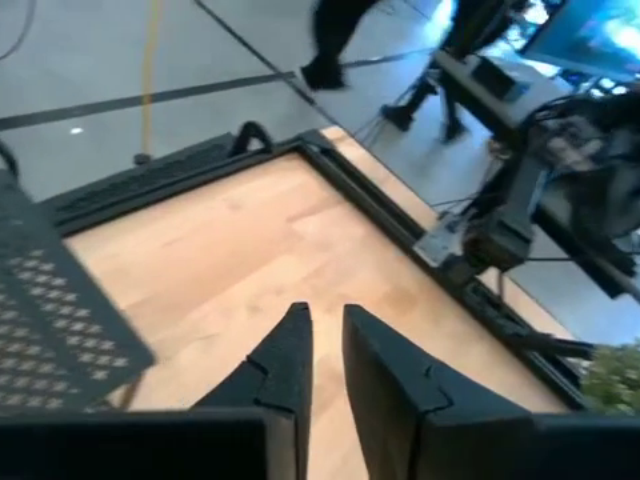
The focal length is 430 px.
Operator: what is distance of the surface at (200, 58) to the camera
(a) 8247 mm
(b) 14624 mm
(c) 2623 mm
(d) 4651 mm
Robot: c
Operator: What distance separates the surface at (202, 328) from the camera?
(a) 128 mm
(b) 964 mm
(c) 492 mm
(d) 251 mm
Robot: c
Operator: the camera and the surface at (143, 19) more than 5000 mm apart?
(a) Yes
(b) No
Robot: b
Operator: Tell me: the surface at (163, 154) or the surface at (55, 303), which is nearer the camera?
(a) the surface at (55, 303)
(b) the surface at (163, 154)
Robot: a
Operator: Work out how far the surface at (264, 188) is from the camera's viewpoint.
(a) 1371 mm
(b) 704 mm
(c) 361 mm
(d) 2669 mm
Robot: b
Operator: How far back from the lens is the surface at (439, 219)?
(a) 425 mm
(b) 206 mm
(c) 875 mm
(d) 100 mm
Robot: c
